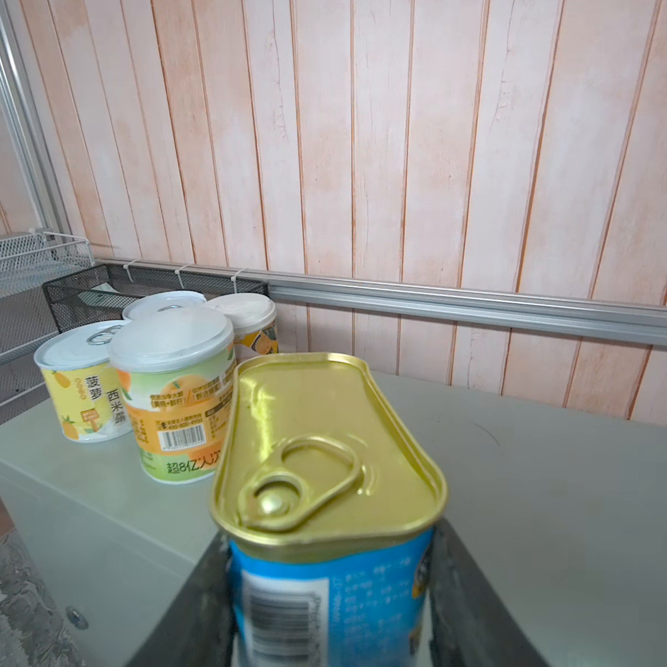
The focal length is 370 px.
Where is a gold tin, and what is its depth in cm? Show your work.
Location: (329, 484)
Edge pixels: (220, 458), (429, 458)
Span in the image = 429 - 220 = 209 px
True span: about 5.1 cm
Depth = focal length * true span / span in the image = 370 * 5.1 / 209 = 9.0 cm
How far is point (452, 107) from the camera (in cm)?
41.0
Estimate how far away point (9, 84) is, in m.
0.59
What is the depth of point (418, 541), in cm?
7.8
